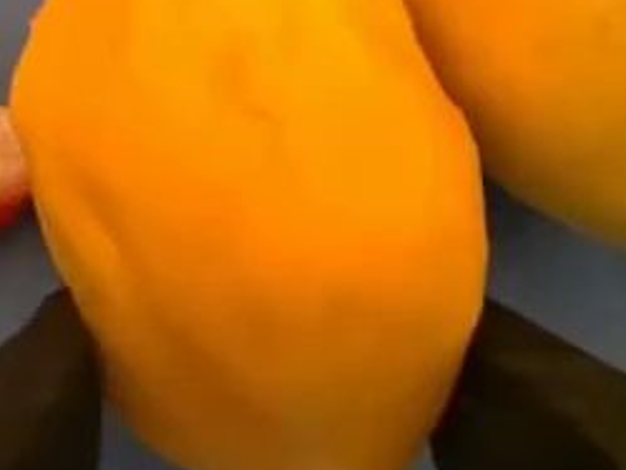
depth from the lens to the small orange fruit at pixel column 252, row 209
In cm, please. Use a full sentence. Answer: Relative to the camera, the small orange fruit at pixel column 252, row 209 sits at a depth of 8.0 centimetres.
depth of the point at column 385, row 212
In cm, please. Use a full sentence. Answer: Relative to the camera, the point at column 385, row 212 sits at a depth of 8.3 centimetres.
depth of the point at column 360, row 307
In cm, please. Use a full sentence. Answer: Relative to the camera, the point at column 360, row 307 sits at a depth of 8.3 centimetres.
